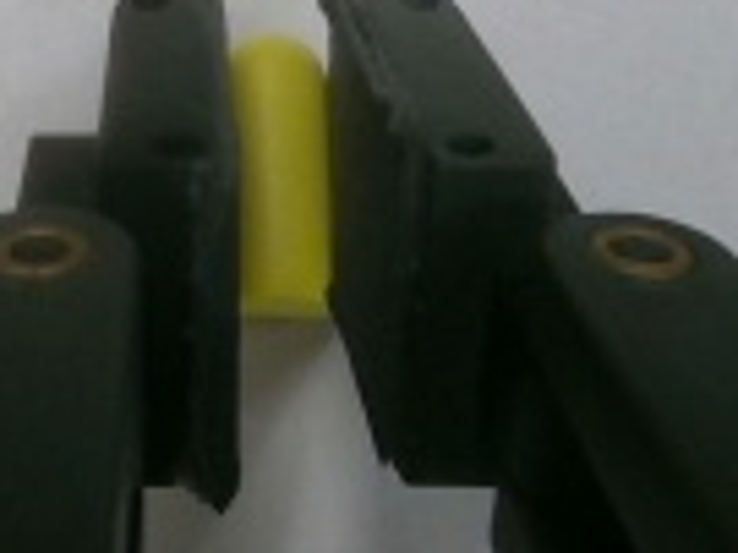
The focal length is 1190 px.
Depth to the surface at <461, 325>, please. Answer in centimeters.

It's roughly 7.7 cm from the lens.

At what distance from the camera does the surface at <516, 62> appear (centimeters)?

Maybe 11.5 cm.

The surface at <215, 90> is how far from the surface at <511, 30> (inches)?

About 1.6 in apart.

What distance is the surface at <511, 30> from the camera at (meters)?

Around 0.115 m.

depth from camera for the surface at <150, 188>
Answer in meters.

Approximately 0.076 m.

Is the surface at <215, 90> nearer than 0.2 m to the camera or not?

yes

